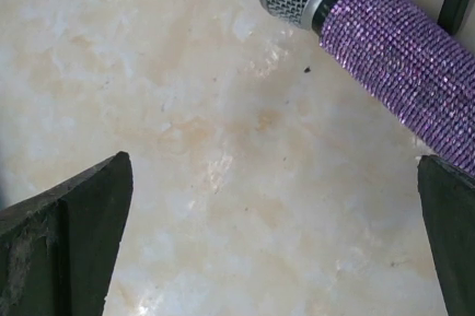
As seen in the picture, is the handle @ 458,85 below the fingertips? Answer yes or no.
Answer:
No
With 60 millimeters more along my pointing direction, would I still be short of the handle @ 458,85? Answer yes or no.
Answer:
No
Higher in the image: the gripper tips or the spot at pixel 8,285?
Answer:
The gripper tips
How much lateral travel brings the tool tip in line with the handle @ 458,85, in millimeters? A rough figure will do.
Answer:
70 to the right
